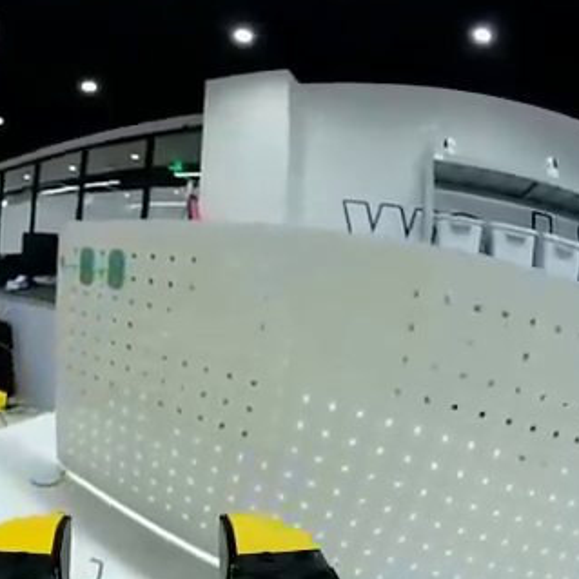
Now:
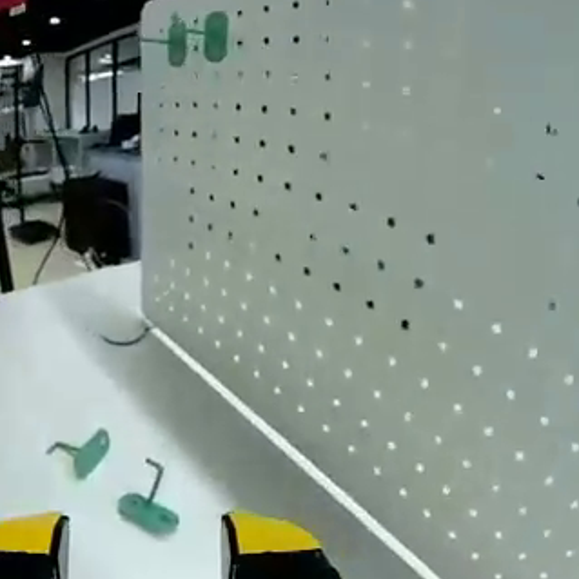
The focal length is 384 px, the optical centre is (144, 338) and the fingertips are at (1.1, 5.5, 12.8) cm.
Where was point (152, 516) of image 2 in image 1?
out of view
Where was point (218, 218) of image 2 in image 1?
[118, 398]
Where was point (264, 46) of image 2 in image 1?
[151, 284]
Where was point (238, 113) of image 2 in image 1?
[131, 328]
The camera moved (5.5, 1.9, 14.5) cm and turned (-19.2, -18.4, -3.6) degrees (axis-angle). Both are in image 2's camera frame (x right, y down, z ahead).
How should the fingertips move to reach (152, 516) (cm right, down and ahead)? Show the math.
In image 1: out of view, so can't triangulate
Estimated depth ≈ 24.6 cm
Right of the camera ≈ 0.6 cm
Down from the camera ≈ 12.4 cm
Offset = (right, down, depth) − fingertips = (0.6, 12.4, 24.6) − (1.1, 5.5, 12.8) = (-0.5, 6.9, 11.8) cm
Would the fingertips close on that exact spot? no
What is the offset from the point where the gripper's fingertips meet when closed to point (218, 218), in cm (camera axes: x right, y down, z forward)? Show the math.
In image 1: (118, 398)
Lens distortion: too large to triangulate
Estimated depth ≈ 29.6 cm
Right of the camera ≈ 6.0 cm
Down from the camera ≈ -9.7 cm
Offset = (right, down, depth) − fingertips = (6.0, -9.7, 29.6) − (1.1, 5.5, 12.8) = (4.9, -15.2, 16.8) cm
Would the fingertips close on that exact spot? no
